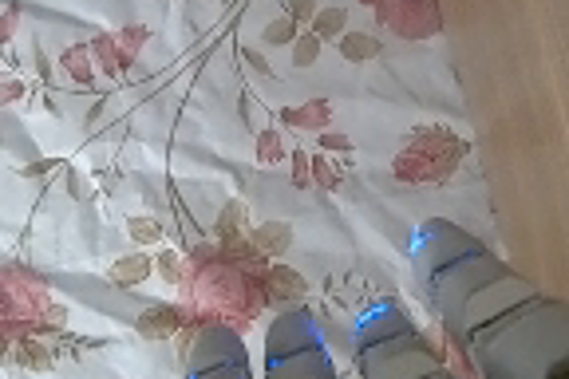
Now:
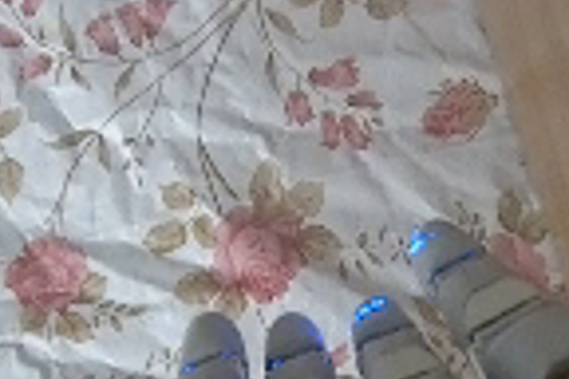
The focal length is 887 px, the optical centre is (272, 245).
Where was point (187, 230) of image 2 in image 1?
[152, 264]
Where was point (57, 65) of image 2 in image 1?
[29, 92]
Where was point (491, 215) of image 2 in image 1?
hidden
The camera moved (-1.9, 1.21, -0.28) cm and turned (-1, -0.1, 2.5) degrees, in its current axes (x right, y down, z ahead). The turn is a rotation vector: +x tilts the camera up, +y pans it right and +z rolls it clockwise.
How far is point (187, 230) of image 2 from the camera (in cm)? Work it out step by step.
In image 1: (152, 264)
Lens distortion: small
Corrected for the turn = (152, 264) rotated by (1, 0.1, -2.5) degrees = (154, 254)
Disparity in x = 154 - 187 = -33 px
Pixels from centre = 154 - 272 = -118 px
Depth = (focal length * move right - pixels from centre * move ahead) / disparity = (887 * (-1.9) - (-118) * (-0.28)) / (-33) = (-1685.3 - 33.04) / (-33) = -1718.34 / (-33) = 52.1 cm
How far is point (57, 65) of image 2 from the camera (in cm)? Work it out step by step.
In image 1: (29, 92)
Lens distortion: small, but non-square pixels can throw off triangulation
Estimated depth ~ 53.4 cm
